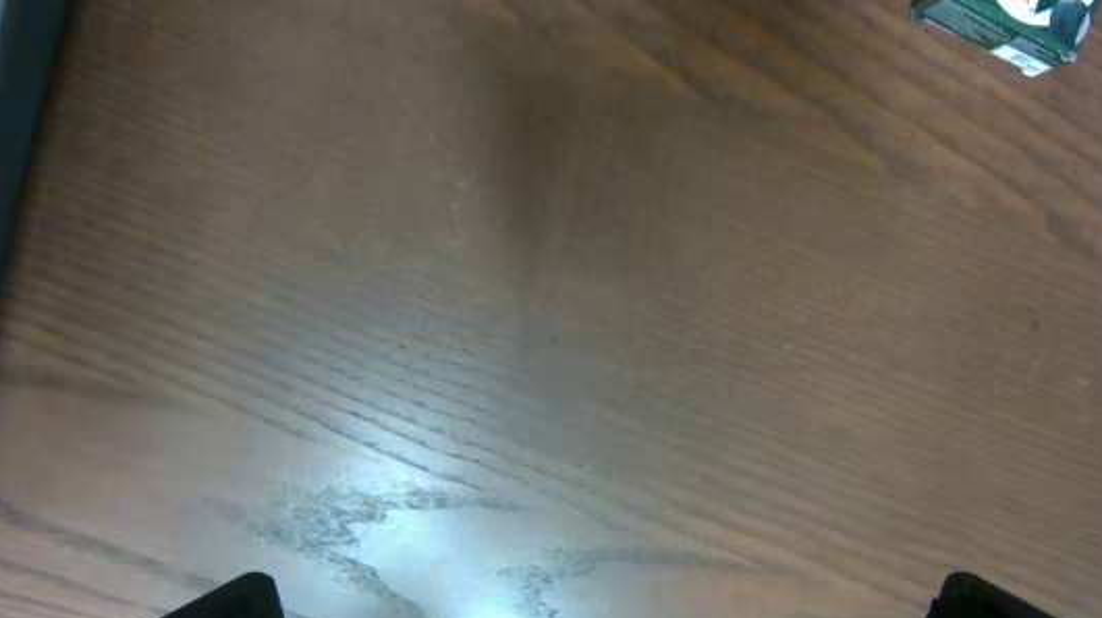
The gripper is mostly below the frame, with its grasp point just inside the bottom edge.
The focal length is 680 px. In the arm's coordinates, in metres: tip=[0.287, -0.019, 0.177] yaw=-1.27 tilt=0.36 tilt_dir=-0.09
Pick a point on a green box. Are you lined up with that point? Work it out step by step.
Green box: pixel (1032, 32)
Going straight down, the gripper lands at: (532, 401)
Error right in the image ~ 0.190 m
Error up in the image ~ 0.147 m
Image right, in the arm's axes = (cos(yaw), sin(yaw)) = (cos(-1.27), sin(-1.27)) = (0.296, -0.955)
Image up, in the arm's axes = (-sin(yaw), cos(yaw)) = (0.955, 0.296)
Move = error right * image right + error up * image up = 0.190 * (0.296, -0.955) + 0.147 * (0.955, 0.296) = (0.197, -0.138) m
Goal = tip + move = (0.287, -0.019) + (0.197, -0.138) = (0.484, -0.157) m
Length of the move = sqrt(0.197**2 + (-0.138)**2) = 0.241 m
Lined up (within 0.02 m)? 0.241 >= 0.02, so no
